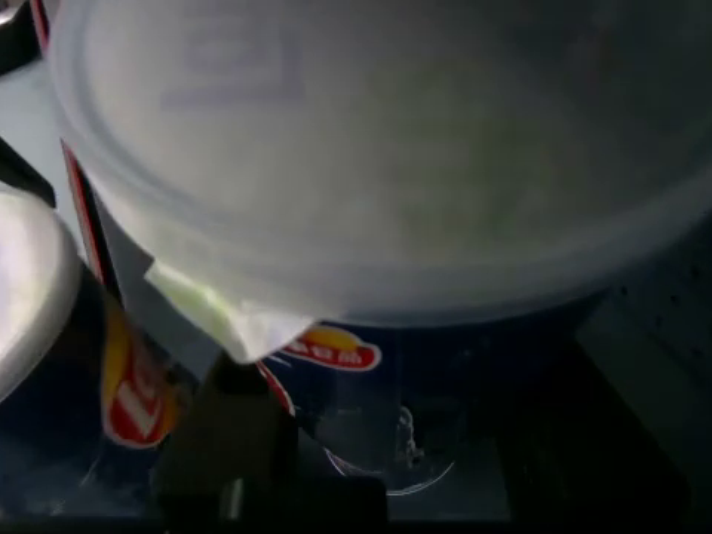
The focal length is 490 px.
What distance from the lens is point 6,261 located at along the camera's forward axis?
0.323ft

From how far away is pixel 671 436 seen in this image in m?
0.259

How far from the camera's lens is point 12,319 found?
0.091 metres

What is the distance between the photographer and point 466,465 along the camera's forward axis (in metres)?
0.258

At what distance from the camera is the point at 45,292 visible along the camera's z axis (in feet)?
0.308

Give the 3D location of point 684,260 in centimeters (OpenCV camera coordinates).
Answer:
(17.2, -0.3, 25.7)

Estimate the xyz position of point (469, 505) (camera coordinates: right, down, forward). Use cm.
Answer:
(5.7, 12.1, 24.8)

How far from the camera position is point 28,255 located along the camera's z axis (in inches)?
3.89

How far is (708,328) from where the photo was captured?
0.260 metres

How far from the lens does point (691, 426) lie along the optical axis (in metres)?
0.260

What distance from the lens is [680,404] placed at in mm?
268
